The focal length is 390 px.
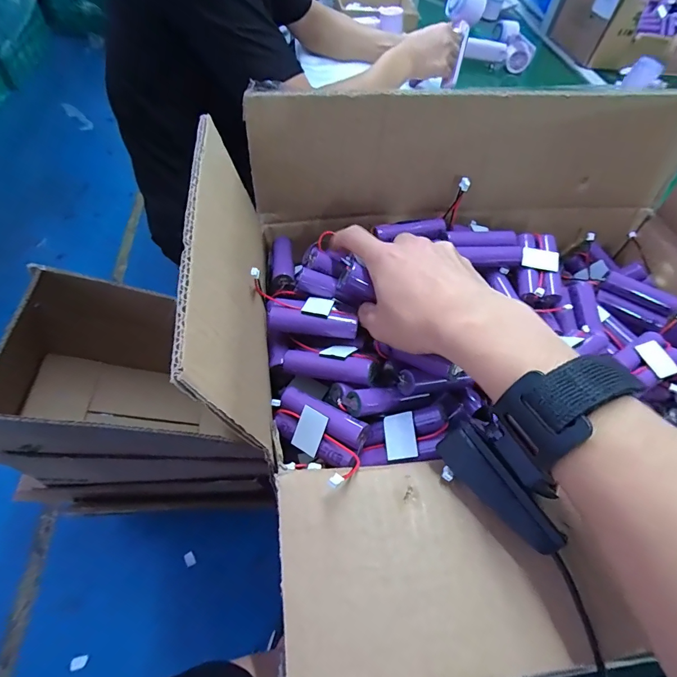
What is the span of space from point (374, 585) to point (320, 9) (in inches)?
42.42

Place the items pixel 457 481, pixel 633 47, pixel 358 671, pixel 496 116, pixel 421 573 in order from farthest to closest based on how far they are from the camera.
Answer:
pixel 633 47 > pixel 496 116 > pixel 457 481 > pixel 421 573 > pixel 358 671

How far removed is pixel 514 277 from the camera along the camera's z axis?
0.354m

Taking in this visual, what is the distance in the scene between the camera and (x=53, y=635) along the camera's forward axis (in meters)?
0.873

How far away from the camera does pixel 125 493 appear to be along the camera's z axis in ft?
2.434

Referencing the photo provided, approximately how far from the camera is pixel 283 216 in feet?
1.165

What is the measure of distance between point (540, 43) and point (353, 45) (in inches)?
26.06

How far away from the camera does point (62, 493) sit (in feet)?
2.399

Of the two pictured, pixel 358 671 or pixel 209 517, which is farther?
pixel 209 517

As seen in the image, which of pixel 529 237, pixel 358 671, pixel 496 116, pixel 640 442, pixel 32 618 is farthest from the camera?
pixel 32 618

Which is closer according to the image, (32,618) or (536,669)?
(536,669)

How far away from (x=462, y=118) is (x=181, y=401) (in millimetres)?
695

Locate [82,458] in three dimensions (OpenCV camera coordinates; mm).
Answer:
(-395, 185, 600)

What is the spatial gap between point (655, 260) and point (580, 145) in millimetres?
156

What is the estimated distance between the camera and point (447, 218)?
371mm

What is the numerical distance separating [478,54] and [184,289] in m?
1.163

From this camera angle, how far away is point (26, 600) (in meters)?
0.881

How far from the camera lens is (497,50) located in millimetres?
986

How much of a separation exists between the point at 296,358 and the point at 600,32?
1.275 m

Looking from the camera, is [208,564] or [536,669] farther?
[208,564]

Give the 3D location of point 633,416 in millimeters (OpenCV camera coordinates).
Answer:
(119, 31, 157)

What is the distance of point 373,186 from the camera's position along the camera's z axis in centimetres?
34.8

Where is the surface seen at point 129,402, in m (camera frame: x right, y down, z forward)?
(-0.398, 0.122, 0.741)
